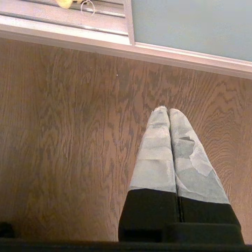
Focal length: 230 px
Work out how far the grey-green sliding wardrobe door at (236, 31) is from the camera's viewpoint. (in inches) 14.2 in
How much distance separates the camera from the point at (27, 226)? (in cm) 58.2 cm
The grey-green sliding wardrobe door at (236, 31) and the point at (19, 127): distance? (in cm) 52.6 cm
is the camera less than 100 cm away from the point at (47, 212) yes
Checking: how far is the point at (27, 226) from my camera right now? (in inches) 22.9 in
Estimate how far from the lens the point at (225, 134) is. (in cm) 55.1 cm
